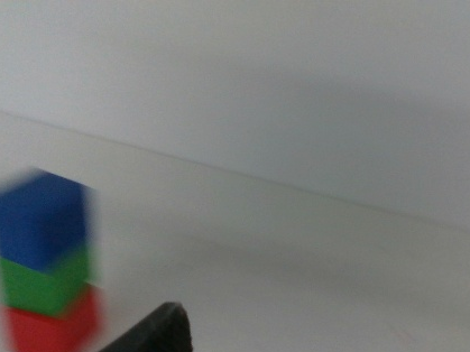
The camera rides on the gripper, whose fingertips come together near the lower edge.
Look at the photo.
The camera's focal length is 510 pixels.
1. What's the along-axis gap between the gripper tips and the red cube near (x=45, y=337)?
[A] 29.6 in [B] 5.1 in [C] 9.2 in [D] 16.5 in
[C]
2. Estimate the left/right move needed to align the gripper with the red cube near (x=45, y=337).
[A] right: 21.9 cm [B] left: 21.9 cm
[B]
